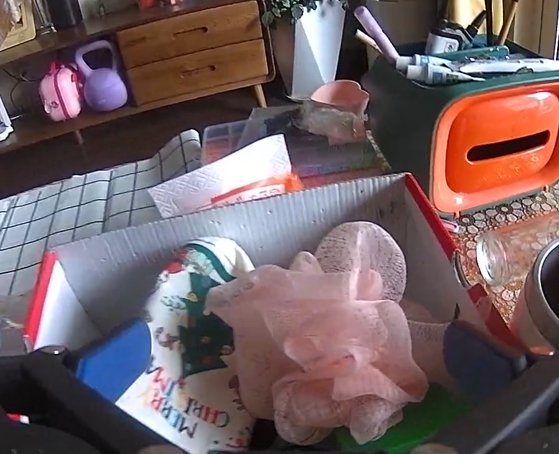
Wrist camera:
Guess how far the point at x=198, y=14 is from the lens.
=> The depth is 1462 millimetres.
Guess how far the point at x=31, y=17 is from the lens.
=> The depth is 1551 millimetres.
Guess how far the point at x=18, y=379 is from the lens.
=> The depth is 82 millimetres.
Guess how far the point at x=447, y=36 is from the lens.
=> The depth is 408 millimetres.
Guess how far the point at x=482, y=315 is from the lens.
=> The depth is 232 millimetres.
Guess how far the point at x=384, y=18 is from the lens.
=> The depth is 1551 millimetres.
